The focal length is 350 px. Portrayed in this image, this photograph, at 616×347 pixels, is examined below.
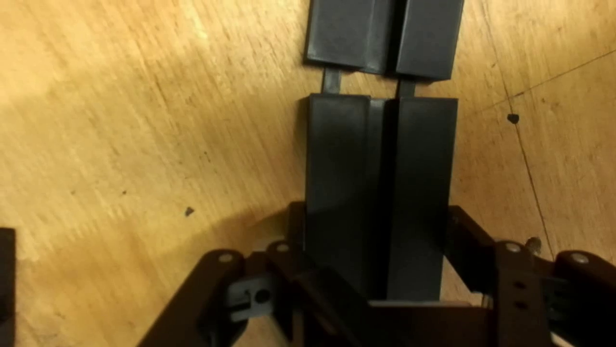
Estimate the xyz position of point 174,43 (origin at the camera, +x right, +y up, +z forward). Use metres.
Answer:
(-0.056, 0.055, 0.146)

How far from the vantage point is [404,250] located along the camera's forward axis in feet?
0.508

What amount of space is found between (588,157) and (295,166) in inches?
6.17

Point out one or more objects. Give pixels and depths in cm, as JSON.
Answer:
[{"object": "grooved black bar", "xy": [337, 145], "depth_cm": 14.5}]

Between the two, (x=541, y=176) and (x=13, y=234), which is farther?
(x=541, y=176)

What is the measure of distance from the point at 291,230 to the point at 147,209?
68 millimetres

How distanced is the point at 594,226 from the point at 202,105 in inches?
8.51

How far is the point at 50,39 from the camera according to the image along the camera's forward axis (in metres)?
0.139

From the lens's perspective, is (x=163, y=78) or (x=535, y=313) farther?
(x=163, y=78)

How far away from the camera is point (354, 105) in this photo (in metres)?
0.142

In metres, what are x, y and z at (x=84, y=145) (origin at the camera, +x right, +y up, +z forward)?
(-0.094, 0.013, 0.147)

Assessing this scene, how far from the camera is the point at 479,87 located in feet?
0.562

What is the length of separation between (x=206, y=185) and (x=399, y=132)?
8.7cm

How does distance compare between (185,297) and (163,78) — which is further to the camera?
(163,78)

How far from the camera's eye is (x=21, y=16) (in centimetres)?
13.6

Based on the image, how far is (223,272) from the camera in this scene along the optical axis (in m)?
0.106

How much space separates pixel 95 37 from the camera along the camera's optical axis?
0.464 feet

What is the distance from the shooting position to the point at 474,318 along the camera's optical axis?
9.1 cm
